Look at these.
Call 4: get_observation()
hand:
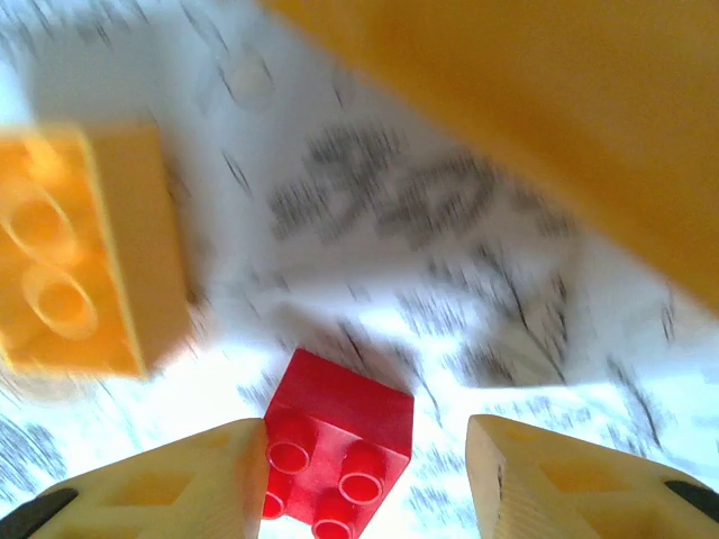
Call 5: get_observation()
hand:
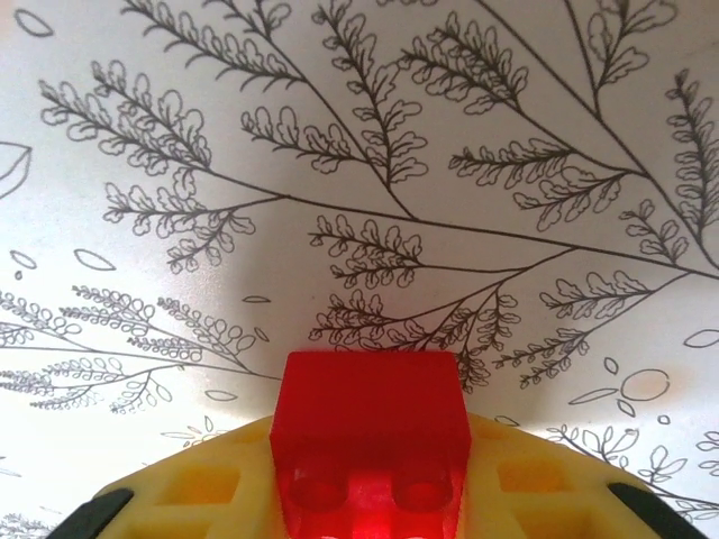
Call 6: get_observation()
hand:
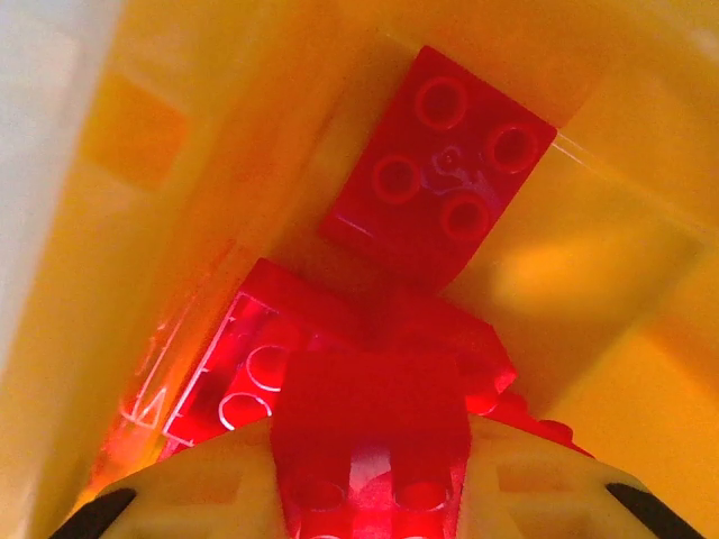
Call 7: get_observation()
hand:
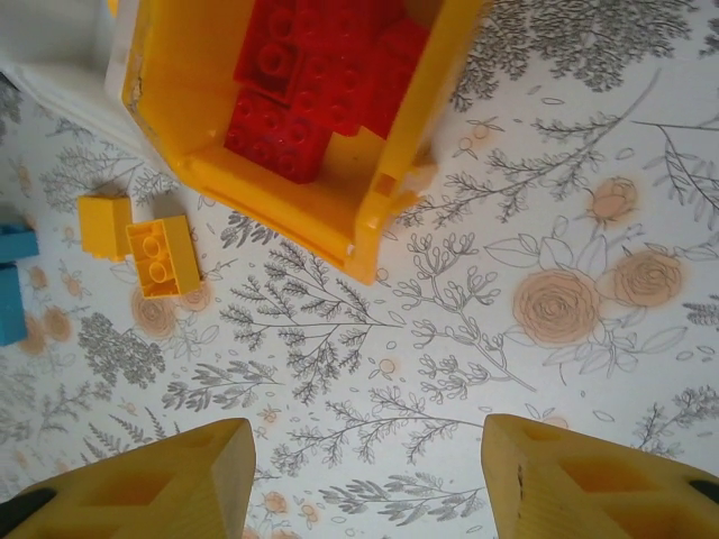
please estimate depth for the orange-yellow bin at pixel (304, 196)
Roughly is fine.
~22 cm
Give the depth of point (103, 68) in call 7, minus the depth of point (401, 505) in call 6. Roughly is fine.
19 cm
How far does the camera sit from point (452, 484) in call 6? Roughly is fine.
~7 cm
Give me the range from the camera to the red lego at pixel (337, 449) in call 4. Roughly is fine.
~9 cm
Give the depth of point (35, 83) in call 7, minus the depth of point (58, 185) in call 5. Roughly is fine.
17 cm
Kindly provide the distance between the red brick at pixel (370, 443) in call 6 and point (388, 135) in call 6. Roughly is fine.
~6 cm
